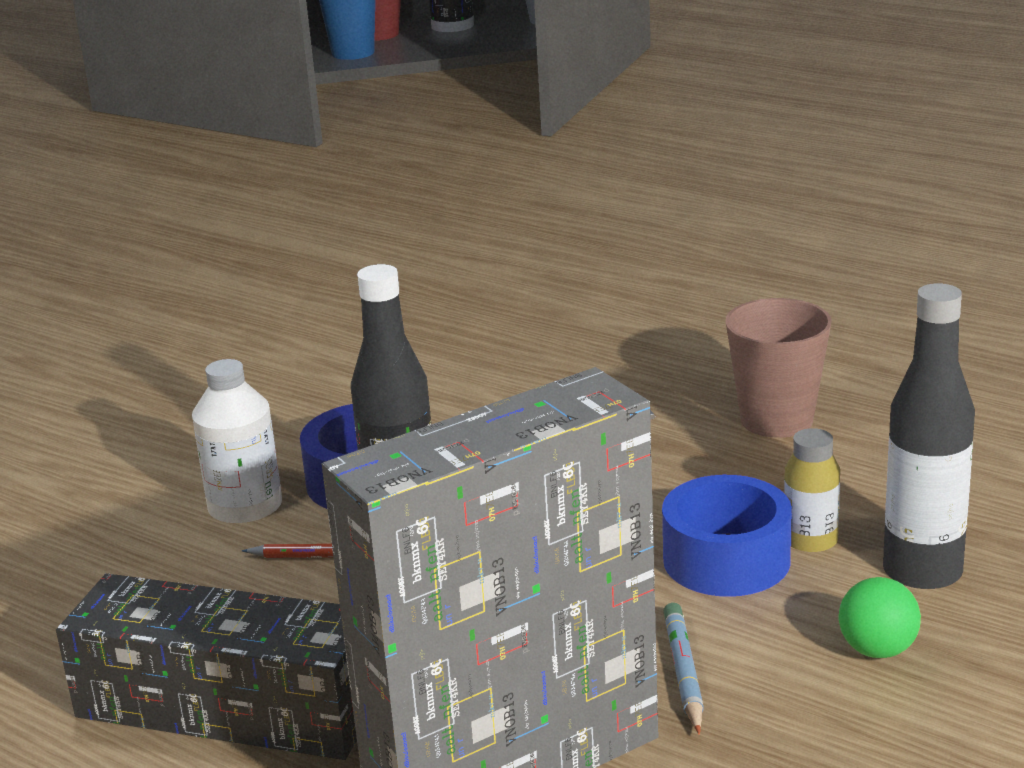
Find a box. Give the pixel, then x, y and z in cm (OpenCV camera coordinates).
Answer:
(502, 583), at (-0.6, 11.9, 103.6)

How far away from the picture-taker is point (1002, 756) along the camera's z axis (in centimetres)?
113.0

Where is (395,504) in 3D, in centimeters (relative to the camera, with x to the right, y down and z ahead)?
(-6.5, 6.7, 97.0)

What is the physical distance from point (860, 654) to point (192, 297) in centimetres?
89.8

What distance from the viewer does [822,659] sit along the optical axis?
48.50 inches

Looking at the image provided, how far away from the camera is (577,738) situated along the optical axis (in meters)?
1.123

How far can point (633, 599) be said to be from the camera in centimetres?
110.3

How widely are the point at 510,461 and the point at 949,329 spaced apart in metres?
0.383

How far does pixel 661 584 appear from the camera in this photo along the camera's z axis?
1.326 metres

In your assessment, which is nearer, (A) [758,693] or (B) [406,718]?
(B) [406,718]

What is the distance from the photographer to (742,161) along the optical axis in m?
2.108

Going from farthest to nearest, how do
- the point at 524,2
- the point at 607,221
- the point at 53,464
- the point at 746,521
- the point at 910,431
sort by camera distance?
the point at 524,2
the point at 607,221
the point at 53,464
the point at 746,521
the point at 910,431

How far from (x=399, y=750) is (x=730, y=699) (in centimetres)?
26.9

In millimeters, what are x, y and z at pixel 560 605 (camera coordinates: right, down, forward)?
(30, 137, 1069)

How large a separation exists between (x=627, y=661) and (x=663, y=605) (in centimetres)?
18.5

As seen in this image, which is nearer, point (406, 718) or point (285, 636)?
point (406, 718)

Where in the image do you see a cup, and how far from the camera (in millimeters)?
(777, 367), 1469 millimeters

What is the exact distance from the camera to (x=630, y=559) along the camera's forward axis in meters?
1.088

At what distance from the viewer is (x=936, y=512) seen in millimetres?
1268
